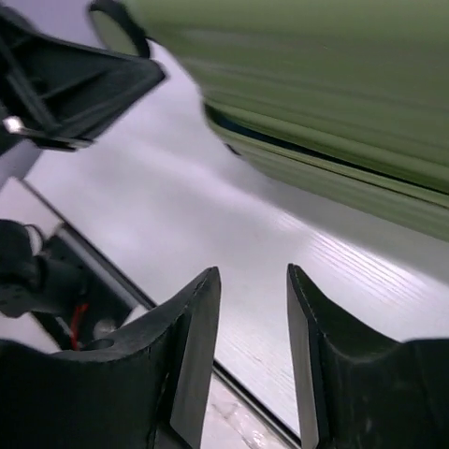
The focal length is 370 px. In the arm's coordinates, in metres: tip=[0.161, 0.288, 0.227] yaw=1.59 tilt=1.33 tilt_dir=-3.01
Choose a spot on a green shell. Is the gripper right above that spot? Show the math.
Green shell: at (385, 94)
Going straight down, the gripper lands at: (359, 339)
Error right in the image ≈ 0.062 m
Error up in the image ≈ 0.084 m
Image right, in the arm's axes = (cos(yaw), sin(yaw)) = (cos(1.59), sin(1.59)) = (-0.019, 1.000)
Image up, in the arm's axes = (-sin(yaw), cos(yaw)) = (-1.000, -0.019)
Move = error right × image right + error up × image up = 0.062 × (-0.019, 1.000) + 0.084 × (-1.000, -0.019) = (-0.085, 0.060) m
Goal = tip + move = (0.161, 0.288) + (-0.085, 0.060) = (0.076, 0.348) m
Length of the move = √((-0.085)² + 0.060²) = 0.104 m
Lined up (within 0.02 m)? 0.104 ≥ 0.02, so no
